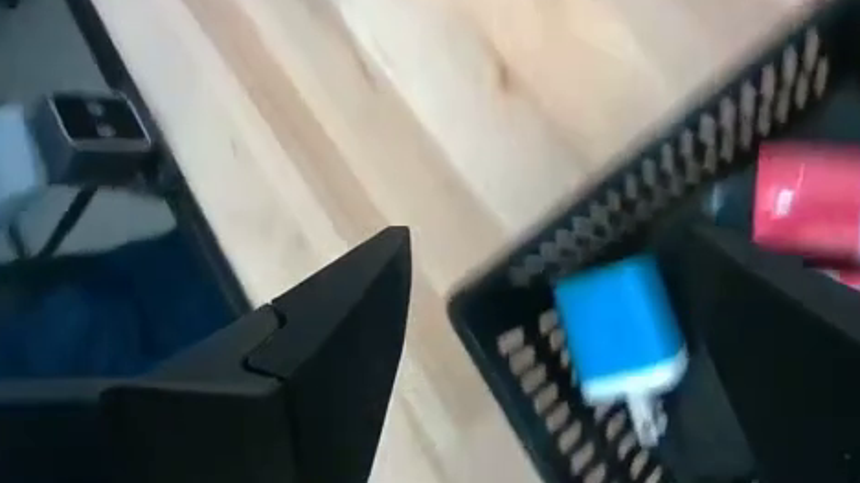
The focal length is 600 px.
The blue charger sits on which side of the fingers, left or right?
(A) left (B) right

B

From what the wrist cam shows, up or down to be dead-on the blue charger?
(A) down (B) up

A

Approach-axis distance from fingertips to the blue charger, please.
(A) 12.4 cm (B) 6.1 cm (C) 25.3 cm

B

